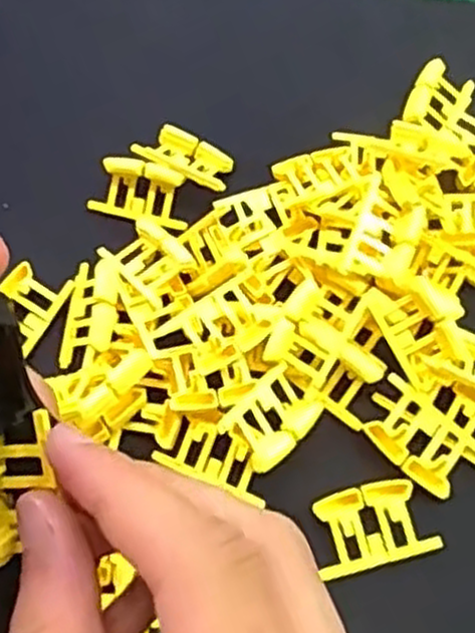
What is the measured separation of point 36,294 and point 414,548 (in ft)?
0.562

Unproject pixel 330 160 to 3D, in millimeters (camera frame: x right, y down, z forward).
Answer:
(40, -69, 325)

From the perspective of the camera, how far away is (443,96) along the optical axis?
1.119 ft

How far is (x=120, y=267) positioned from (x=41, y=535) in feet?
0.479

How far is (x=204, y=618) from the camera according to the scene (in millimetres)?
153

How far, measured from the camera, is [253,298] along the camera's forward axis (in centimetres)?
30.4

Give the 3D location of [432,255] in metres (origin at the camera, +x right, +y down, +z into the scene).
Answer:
(0.079, -0.026, 0.314)

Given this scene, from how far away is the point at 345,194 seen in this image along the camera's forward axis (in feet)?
1.036

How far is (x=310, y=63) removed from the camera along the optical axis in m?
0.413

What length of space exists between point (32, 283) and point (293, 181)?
119mm

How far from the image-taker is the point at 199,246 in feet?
1.014

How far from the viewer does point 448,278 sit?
0.317 m

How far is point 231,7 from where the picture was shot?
0.396m

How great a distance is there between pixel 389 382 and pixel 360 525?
0.170 ft

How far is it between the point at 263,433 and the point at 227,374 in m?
0.025

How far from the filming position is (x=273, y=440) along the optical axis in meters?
0.293

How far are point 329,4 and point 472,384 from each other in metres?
0.210

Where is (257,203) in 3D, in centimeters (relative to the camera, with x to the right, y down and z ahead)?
(0.8, -4.9, 32.1)
